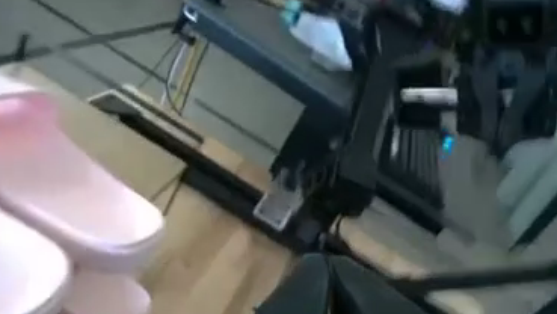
**Can you tell how far the surface at [74, 215] is from the camera? In inches, please. Return JSON.**
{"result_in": 16.6}

**Depth check: which is nearer the camera, the surface at [160, 284] or the surface at [340, 280]? Return JSON.**
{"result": "surface at [340, 280]"}

**Ranking the surface at [292, 237] and the surface at [295, 308] by distance from the camera, which comes out farther? Return JSON.**
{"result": "surface at [292, 237]"}

**Estimate depth: the surface at [295, 298]. In inches, please. Return JSON.**
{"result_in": 3.2}

**Quick one: depth of the surface at [67, 189]? In inches, please. Return JSON.**
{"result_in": 17.6}

**From the surface at [160, 284], how far is the surface at [67, 189]? In inches, please. Return JSON.**
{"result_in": 8.1}

